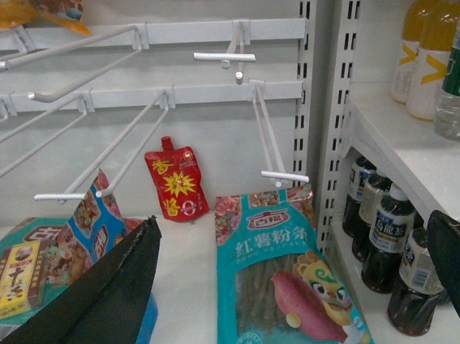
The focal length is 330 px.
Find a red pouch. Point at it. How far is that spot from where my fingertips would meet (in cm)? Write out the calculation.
Where the fingertips would meet: pixel (289, 234), depth: about 10.0 cm
Red pouch: pixel (174, 169), depth: about 61.5 cm
Ahead = object depth - fingertip depth = 61.5 - 10.0 = 51.5 cm
Right of the fingertips: about -17.3 cm
Down from the fingertips: about -0.7 cm
Total distance = sqrt(ahead^2 + right^2 + down^2) = sqrt(51.5^2 + (-17.3)^2 + (-0.7)^2) = 54.3 cm
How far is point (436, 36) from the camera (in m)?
0.425
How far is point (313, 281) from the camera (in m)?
0.474
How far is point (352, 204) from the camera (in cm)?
64.5
